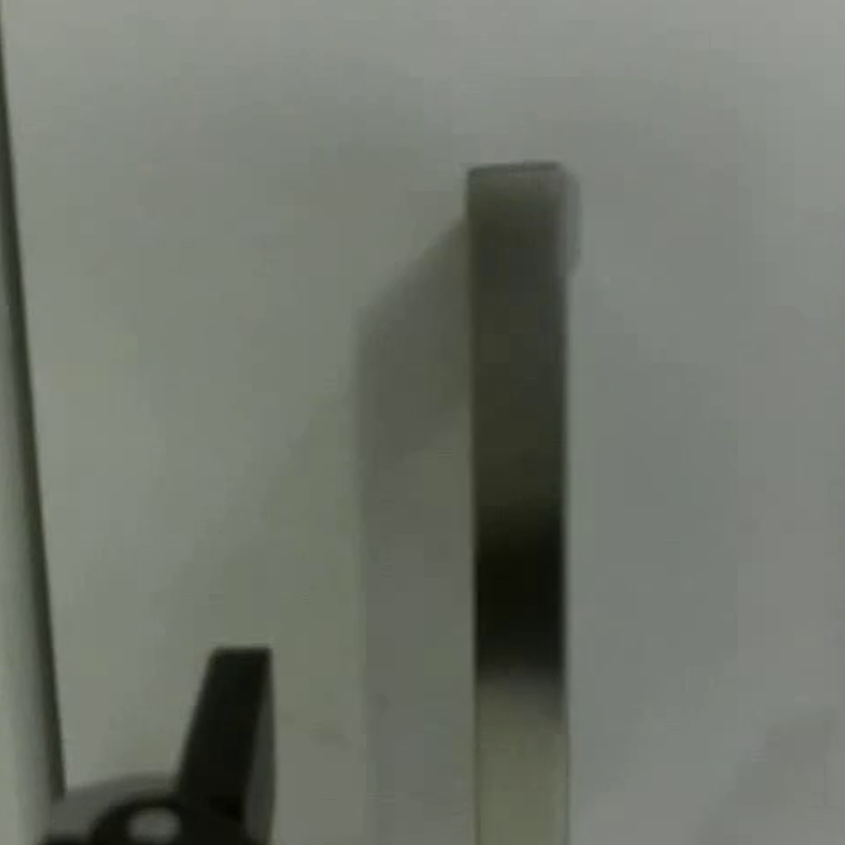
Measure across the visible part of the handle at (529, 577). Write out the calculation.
Real size ≈ 1.2 cm
Opposite edges: (474, 577), (565, 577)
Size in the image = 565 − 474 = 91 px
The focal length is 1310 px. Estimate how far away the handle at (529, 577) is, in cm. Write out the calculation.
Distance = focal length × real size ÷ size in the image = 1310 × 1.2 ÷ 91 = 17.3 cm
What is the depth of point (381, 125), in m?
0.197
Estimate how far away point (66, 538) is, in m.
0.221
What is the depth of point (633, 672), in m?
0.206
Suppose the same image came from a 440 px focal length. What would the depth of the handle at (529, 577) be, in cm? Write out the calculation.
Distance = focal length × real size ÷ size in the image = 440 × 1.2 ÷ 91 = 5.8 cm
